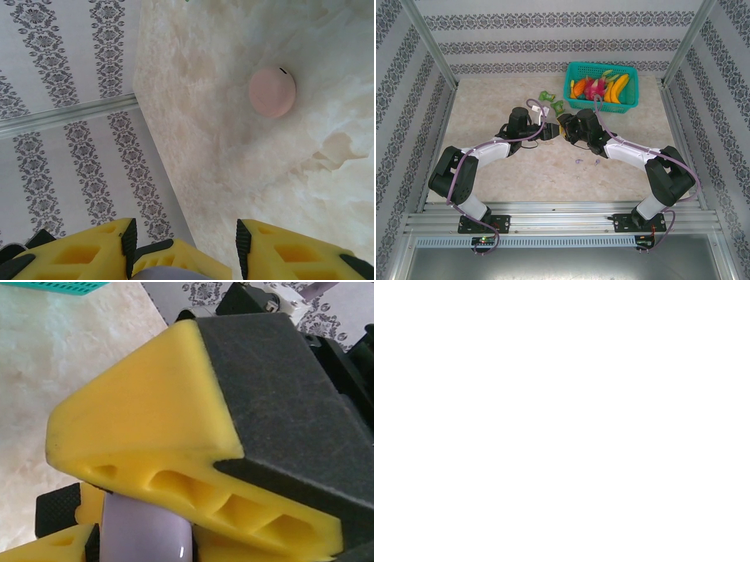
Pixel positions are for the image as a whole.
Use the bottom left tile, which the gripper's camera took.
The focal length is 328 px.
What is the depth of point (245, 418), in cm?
5.5
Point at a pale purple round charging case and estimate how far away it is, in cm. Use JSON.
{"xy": [146, 561], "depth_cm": 6.7}
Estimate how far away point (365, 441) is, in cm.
6.1
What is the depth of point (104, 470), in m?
0.07
